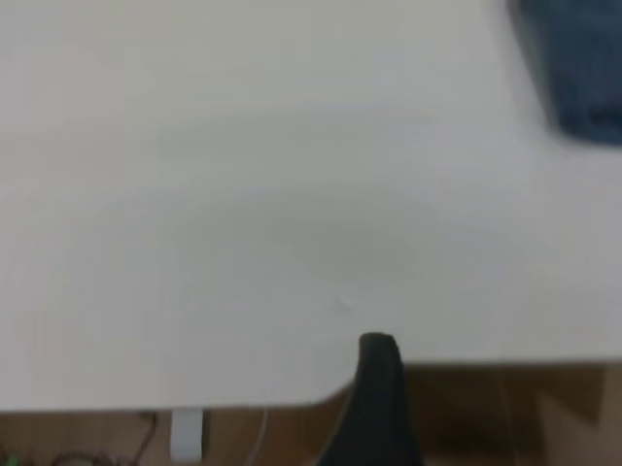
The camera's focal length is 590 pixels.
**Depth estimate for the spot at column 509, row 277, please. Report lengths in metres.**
About 0.434 meters.

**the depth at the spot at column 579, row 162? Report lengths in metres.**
About 0.475 meters.

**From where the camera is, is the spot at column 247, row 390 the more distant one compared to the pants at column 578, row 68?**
No.

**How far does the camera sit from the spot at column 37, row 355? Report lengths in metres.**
About 0.414 meters.

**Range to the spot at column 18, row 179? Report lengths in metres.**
About 0.475 meters.

